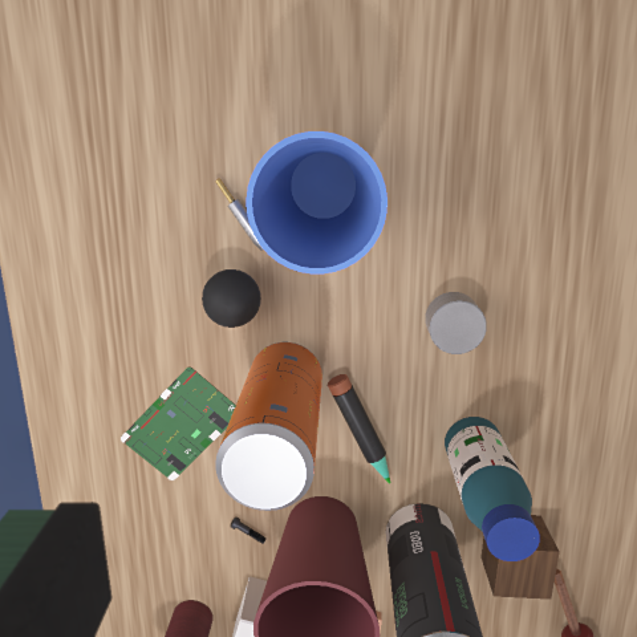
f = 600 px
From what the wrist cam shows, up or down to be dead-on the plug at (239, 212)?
up
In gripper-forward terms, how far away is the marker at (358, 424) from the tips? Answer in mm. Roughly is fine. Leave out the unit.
301
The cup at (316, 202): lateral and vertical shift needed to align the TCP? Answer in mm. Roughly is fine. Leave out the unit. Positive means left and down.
12, -28
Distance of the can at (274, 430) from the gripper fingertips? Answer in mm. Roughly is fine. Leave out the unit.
204
